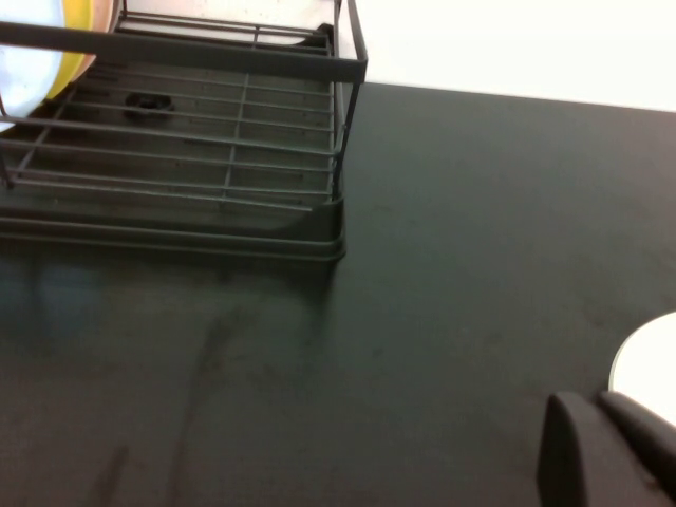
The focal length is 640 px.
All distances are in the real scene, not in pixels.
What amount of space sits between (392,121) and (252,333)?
0.27m

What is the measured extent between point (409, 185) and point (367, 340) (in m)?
0.16

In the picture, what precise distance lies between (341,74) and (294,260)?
0.404 ft

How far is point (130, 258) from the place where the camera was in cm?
39.5

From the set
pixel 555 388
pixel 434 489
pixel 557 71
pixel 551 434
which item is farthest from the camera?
pixel 557 71

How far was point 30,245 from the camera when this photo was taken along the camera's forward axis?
39.0cm

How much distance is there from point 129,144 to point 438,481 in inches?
12.70

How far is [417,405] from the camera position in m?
0.35

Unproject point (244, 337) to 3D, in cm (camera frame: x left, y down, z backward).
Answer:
(5.2, 4.0, -36.6)

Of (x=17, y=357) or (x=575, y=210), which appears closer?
(x=17, y=357)

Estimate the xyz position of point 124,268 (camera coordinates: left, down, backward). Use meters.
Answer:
(0.128, 0.001, -0.389)

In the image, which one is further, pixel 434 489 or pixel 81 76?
pixel 81 76

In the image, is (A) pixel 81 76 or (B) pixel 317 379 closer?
(B) pixel 317 379

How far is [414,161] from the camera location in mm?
520

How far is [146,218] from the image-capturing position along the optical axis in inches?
16.45

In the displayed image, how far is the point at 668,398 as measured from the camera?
376 millimetres

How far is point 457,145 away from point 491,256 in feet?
0.45

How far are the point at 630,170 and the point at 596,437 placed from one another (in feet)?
1.72

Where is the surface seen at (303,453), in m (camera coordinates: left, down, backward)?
(0.016, 0.093, -0.321)

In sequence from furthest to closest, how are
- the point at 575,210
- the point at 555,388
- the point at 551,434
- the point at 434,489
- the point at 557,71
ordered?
the point at 557,71 > the point at 575,210 > the point at 555,388 > the point at 434,489 > the point at 551,434

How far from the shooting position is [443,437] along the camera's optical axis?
33.9 centimetres

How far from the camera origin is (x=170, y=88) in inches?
21.27

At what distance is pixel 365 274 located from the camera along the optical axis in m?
0.42
